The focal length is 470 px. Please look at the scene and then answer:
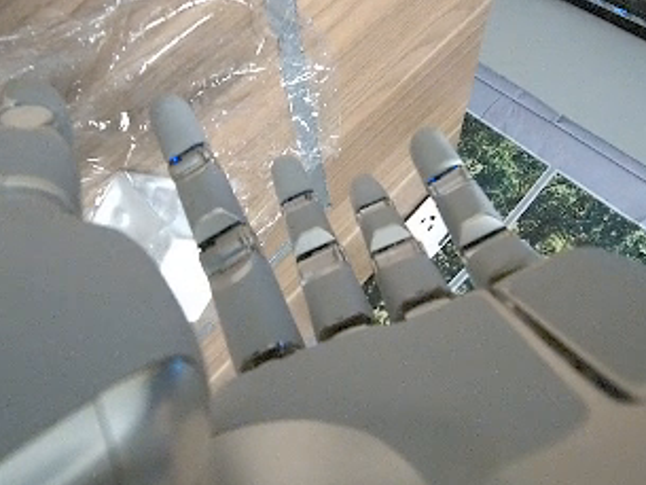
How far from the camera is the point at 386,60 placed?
346mm

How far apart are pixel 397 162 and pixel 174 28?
0.32 meters

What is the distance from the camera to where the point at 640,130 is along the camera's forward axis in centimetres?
148.8

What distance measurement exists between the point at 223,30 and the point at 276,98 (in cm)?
6.4

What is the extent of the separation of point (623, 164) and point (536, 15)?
4.099 feet

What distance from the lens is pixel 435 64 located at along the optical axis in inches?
16.26

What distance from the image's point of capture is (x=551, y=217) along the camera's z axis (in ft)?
2.21

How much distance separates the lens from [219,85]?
23.6cm

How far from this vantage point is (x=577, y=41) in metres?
1.63

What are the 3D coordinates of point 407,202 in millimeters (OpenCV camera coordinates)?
(103, -48, 597)

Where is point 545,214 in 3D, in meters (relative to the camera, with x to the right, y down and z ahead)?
(0.304, -0.037, 0.678)

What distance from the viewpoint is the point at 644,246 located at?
63.9cm

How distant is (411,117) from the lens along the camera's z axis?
0.45 metres

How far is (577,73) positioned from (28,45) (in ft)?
5.79

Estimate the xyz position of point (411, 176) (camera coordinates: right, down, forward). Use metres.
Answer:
(0.100, -0.071, 0.550)

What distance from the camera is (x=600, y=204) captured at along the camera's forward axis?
2.182 feet

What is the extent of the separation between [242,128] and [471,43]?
10.80 inches

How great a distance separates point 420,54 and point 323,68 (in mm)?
126

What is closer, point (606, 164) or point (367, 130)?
point (367, 130)
